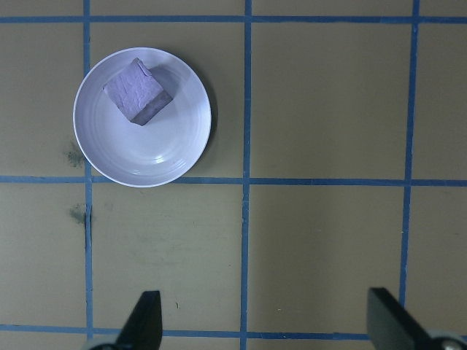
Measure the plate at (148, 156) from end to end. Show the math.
True span ≈ 19.8 cm
Edges: (141, 47), (141, 187)
Span in pixels = 187 - 47 = 140 px
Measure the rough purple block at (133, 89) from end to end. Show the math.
True span ≈ 7.3 cm
Edges: (119, 73), (155, 114)
Span in pixels = √((155 - 119)² + (114 - 73)²) = 55 px
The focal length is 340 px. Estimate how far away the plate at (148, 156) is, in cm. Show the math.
Distance from the camera = focal length · true span / span in pixels = 340 · 19.8 / 140 = 48.1 cm
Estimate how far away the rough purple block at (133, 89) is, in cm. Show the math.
Distance from the camera = focal length · true span / span in pixels = 340 · 7.3 / 55 = 45.1 cm
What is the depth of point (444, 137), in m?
0.495
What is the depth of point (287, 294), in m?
0.514
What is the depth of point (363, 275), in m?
0.509
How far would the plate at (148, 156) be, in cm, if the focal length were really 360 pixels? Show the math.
Distance from the camera = focal length · true span / span in pixels = 360 · 19.8 / 140 = 50.9 cm
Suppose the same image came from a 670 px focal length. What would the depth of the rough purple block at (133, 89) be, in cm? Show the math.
Distance from the camera = focal length · true span / span in pixels = 670 · 7.3 / 55 = 88.9 cm
